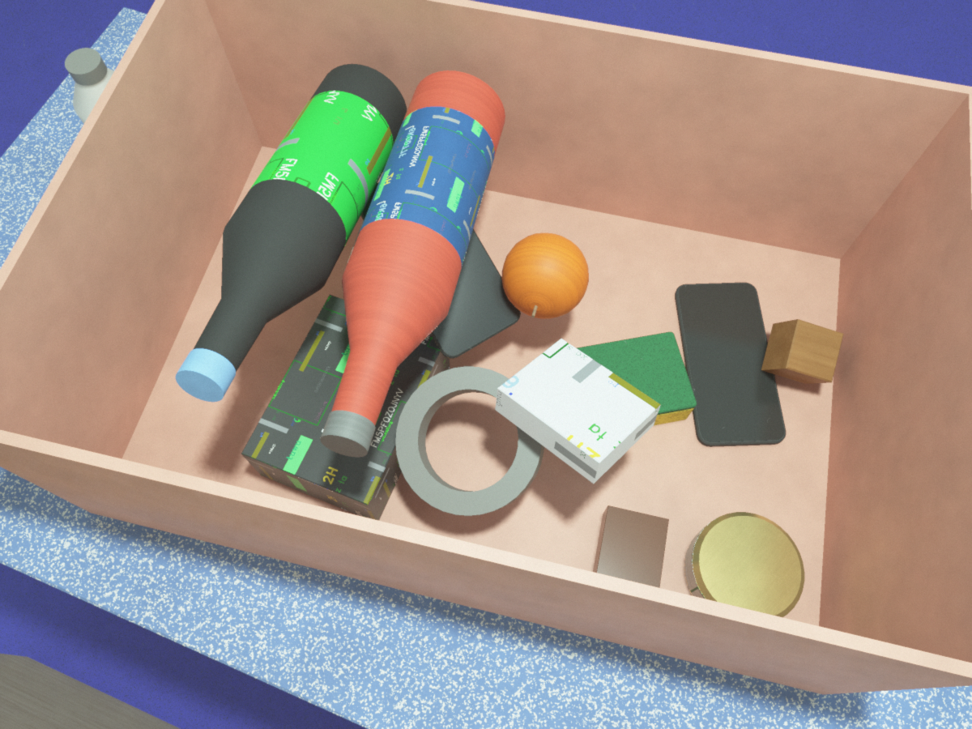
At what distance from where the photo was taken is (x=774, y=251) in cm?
74.6

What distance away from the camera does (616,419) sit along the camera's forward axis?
0.527 meters

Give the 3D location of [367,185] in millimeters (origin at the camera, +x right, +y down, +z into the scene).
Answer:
(-88, -133, 576)

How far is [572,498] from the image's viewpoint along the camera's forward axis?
64.7 centimetres

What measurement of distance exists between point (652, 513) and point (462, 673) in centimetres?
19.8

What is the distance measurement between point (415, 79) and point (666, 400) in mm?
344

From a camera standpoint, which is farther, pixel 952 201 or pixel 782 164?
pixel 782 164

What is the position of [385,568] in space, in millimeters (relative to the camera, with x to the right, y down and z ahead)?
(-68, 139, 528)

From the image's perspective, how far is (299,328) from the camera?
0.712 m

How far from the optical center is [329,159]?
547mm

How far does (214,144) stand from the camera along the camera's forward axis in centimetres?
70.1

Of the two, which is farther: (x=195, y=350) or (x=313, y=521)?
(x=195, y=350)

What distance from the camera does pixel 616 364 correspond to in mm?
659

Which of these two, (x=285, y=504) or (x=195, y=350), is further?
(x=195, y=350)

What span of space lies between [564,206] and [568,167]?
0.191ft

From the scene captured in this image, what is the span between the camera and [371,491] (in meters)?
0.586

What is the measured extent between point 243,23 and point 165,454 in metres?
0.369

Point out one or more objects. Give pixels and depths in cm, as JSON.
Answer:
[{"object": "block", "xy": [803, 351], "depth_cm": 64.5}]
